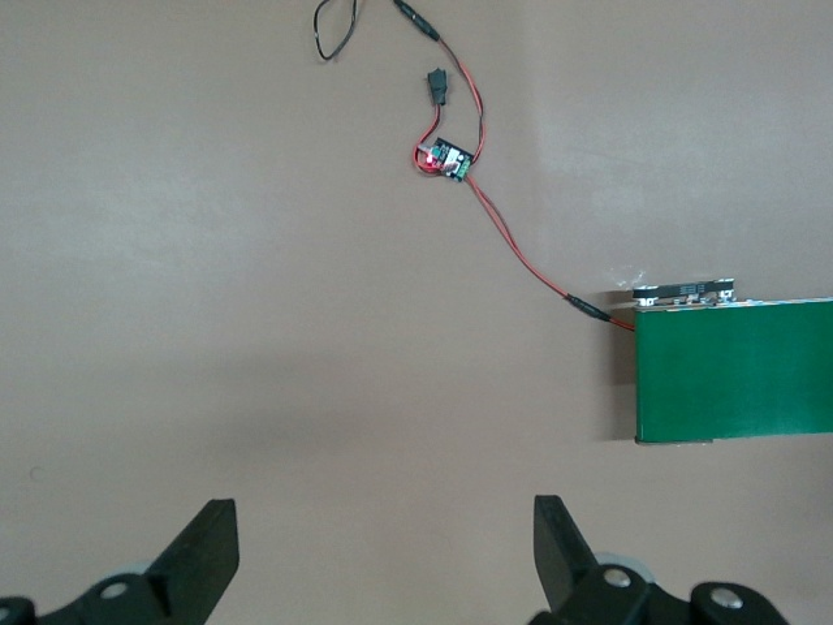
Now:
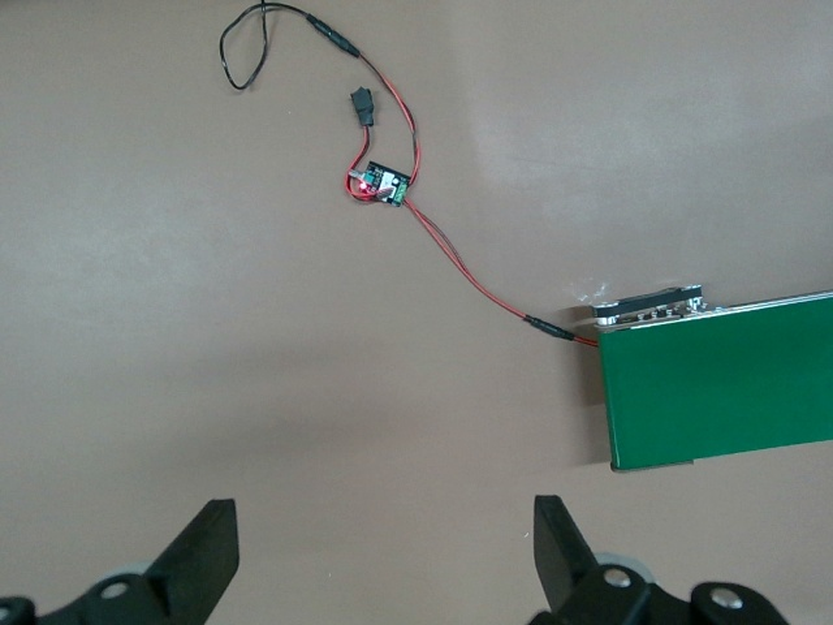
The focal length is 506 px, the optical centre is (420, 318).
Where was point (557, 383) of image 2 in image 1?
[590, 360]
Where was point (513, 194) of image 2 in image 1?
[567, 181]
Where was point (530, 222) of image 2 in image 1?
[580, 207]
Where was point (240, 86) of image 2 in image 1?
[326, 56]
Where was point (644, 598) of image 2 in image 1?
on the gripper
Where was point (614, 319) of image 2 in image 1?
[653, 301]
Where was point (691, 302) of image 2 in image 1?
[723, 294]
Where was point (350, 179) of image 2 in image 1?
[418, 152]
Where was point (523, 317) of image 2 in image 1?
[565, 295]
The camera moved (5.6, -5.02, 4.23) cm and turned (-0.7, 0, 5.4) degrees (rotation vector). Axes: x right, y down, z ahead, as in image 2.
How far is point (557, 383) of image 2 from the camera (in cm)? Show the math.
Same point in image 1: (590, 360)
Lens distortion: small
With the camera's turn undone = (590, 360) rotated by (0.7, 0, -5.4) degrees = (593, 338)
Shift in y = 338 - 383 = -45 px
Pixels from centre = 338 - 318 = 20 px
Depth = (focal length * move down - pixels from centre * move ahead) / shift = (506 * (-5.02) - 20 * 4.23) / (-45) = (-2540.12 - 84.6) / (-45) = -2624.72 / (-45) = 58.3 cm
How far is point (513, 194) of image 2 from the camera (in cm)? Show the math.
Same point in image 1: (567, 181)
Lens distortion: small
With the camera's turn undone = (567, 181) rotated by (0.7, 0, -5.4) degrees = (554, 161)
Shift in x = 554 - 513 = 41 px
Pixels from centre = 554 - 420 = 134 px
Depth = (focal length * move right - pixels from centre * move ahead) / shift = (506 * 5.6 - 134 * 4.23) / 41 = (2833.6 - 566.82) / 41 = 2266.78 / 41 = 55.3 cm
